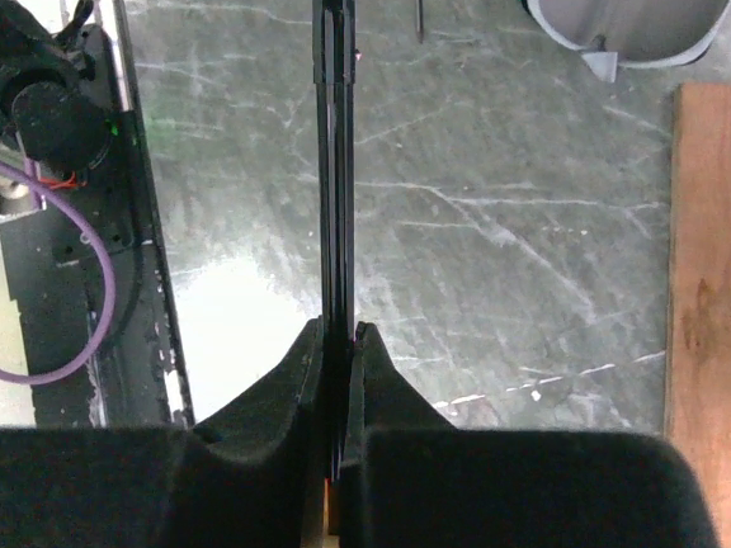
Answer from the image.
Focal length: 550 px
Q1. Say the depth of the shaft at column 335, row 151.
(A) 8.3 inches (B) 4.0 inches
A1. B

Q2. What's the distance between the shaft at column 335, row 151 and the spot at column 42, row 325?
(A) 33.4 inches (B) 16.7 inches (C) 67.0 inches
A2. B

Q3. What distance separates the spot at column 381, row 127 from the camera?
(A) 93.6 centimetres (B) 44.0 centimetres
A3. B

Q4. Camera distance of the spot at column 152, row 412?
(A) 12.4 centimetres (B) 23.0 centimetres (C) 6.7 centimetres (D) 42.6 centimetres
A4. D

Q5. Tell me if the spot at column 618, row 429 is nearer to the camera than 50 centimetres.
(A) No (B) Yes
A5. B

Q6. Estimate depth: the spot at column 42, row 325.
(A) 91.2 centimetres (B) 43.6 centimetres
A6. B

